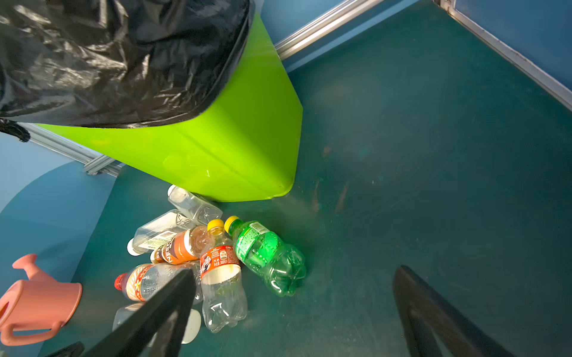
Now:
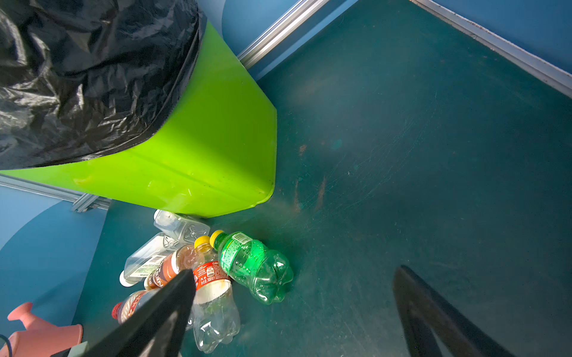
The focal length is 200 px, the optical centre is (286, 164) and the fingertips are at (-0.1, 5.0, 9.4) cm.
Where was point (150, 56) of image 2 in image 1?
[208, 36]
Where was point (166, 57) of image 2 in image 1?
[221, 40]
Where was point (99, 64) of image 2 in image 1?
[166, 37]
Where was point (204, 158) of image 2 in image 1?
[237, 144]
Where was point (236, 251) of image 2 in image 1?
[254, 239]
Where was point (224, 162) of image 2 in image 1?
[254, 151]
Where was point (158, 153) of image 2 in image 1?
[197, 131]
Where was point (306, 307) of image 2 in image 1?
[315, 305]
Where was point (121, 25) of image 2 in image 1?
[189, 2]
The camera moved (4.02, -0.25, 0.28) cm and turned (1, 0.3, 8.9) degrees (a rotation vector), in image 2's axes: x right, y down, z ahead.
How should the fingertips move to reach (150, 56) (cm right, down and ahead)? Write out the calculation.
In image 1: (208, 36)
Lens distortion: small
Without the rotation = (208, 36) rotated by (-1, -0.3, -8.9) degrees = (189, 54)
Parallax in x = 189 − 150 = 39 px
Pixels from centre = 189 − 286 = -97 px
Depth = (focal length × move right − pixels from centre × move ahead) / parallax = (200 × 4.02 − (-97) × 0.28) / 39 = (804 − (-27.16)) / 39 = 831.16 / 39 = 21.3 cm
Right of the camera ≈ -14.6 cm
Down from the camera ≈ -10.7 cm
Offset = (right, down, depth) − fingertips = (-14.6, -10.7, 21.3) − (-0.1, 5.0, 9.4) = (-14.5, -15.7, 11.9) cm
Would closing now pinch that exact spot? no
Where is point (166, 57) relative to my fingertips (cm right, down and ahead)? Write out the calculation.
In image 1: (221, 40)
Lens distortion: small
Without the rotation = (221, 40) rotated by (-1, -0.3, -8.9) degrees = (203, 56)
Parallax in x = 203 − 166 = 37 px
Pixels from centre = 203 − 286 = -83 px
Depth = (focal length × move right − pixels from centre × move ahead) / parallax = (200 × 4.02 − (-83) × 0.28) / 37 = (804 − (-23.24)) / 37 = 827.24 / 37 = 22.4 cm
Right of the camera ≈ -13.5 cm
Down from the camera ≈ -11.1 cm
Offset = (right, down, depth) − fingertips = (-13.5, -11.1, 22.4) − (-0.1, 5.0, 9.4) = (-13.4, -16.1, 13.0) cm
Would closing now pinch that exact spot? no
